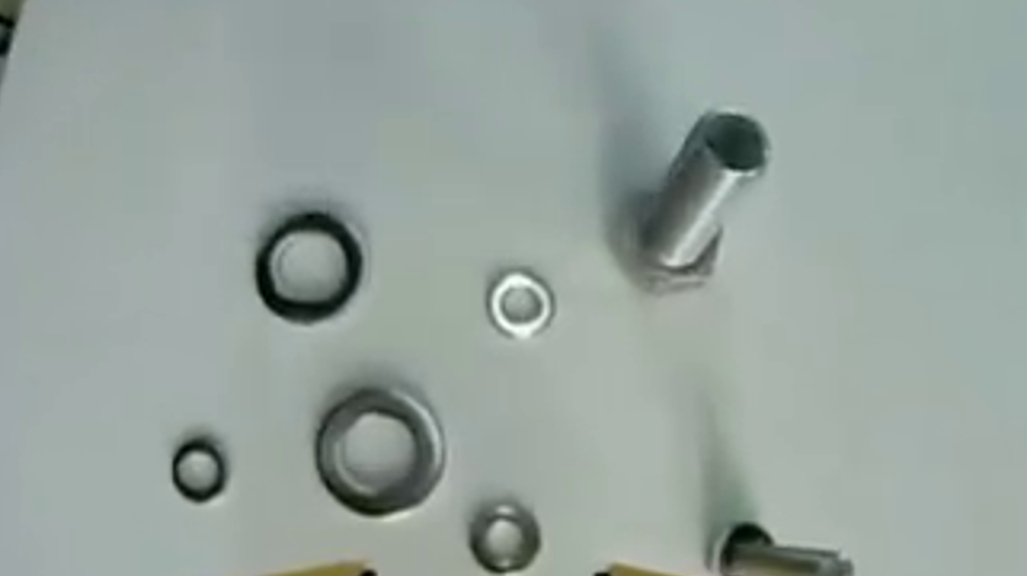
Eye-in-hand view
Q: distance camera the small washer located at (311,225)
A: 20.6 cm or so.
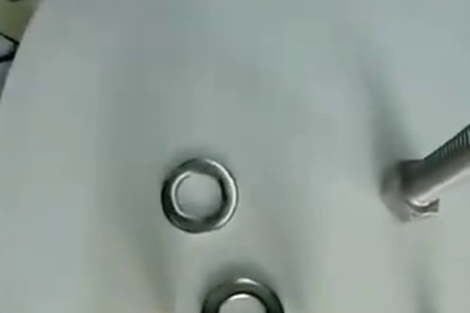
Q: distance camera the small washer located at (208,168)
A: 14.4 cm or so.
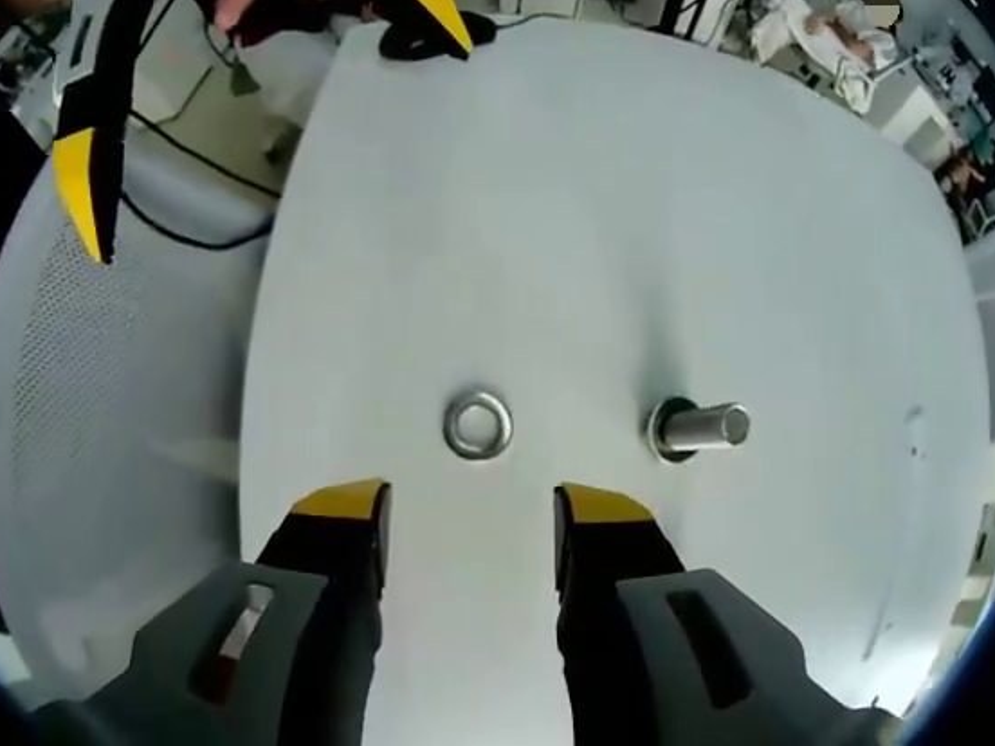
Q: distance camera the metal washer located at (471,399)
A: 19.2 cm or so.
